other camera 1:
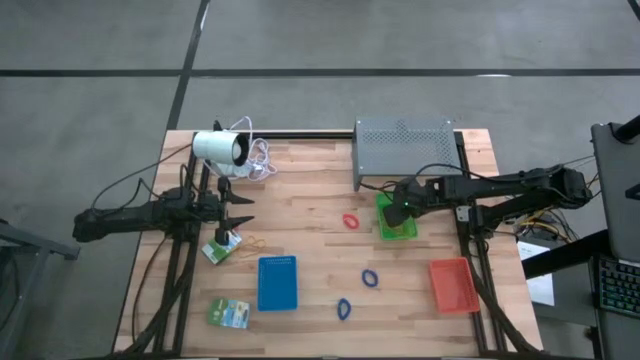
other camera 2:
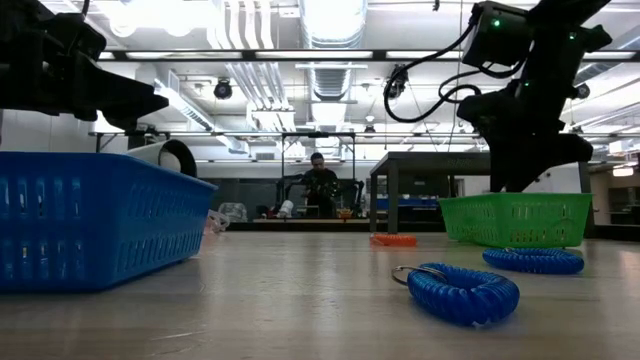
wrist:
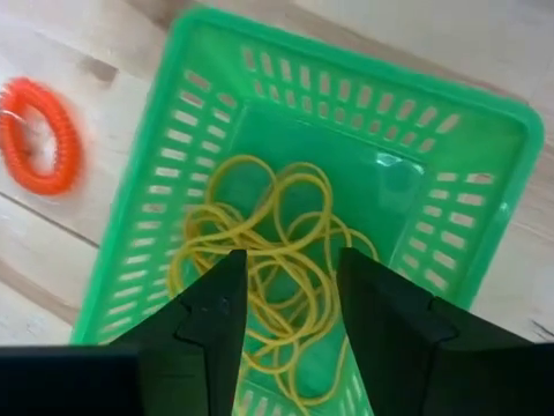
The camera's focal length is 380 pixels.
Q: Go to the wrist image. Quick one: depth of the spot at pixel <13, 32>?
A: 19.9 cm
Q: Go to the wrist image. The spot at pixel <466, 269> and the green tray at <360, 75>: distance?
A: 6.4 cm
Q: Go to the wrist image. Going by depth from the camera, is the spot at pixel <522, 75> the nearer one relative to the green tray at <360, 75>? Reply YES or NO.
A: NO
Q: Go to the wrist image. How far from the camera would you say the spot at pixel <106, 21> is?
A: 19.0 cm
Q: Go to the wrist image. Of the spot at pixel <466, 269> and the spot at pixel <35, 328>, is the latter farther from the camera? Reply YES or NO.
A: YES
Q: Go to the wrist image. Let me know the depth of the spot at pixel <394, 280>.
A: 8.5 cm
